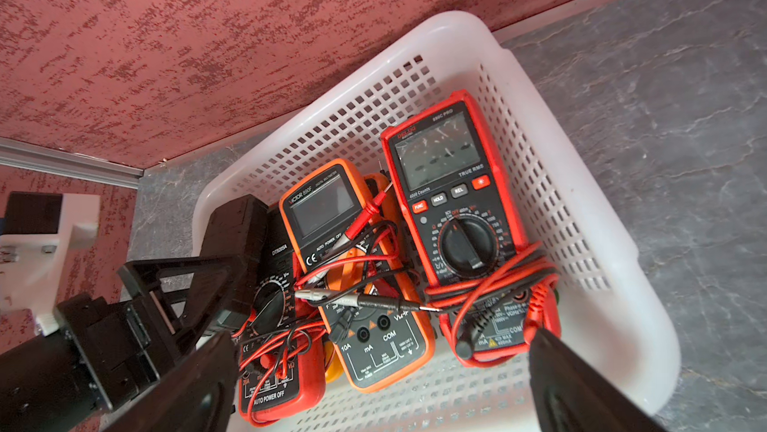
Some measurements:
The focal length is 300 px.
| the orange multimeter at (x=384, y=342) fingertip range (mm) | 153 |
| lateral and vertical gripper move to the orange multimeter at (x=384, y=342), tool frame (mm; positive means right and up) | 4, -122 |
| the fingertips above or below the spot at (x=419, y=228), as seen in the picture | below |
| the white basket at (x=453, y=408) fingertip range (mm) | 145 |
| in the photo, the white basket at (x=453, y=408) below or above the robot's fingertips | below |
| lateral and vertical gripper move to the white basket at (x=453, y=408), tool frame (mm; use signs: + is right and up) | 48, -126 |
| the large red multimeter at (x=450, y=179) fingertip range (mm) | 145 |
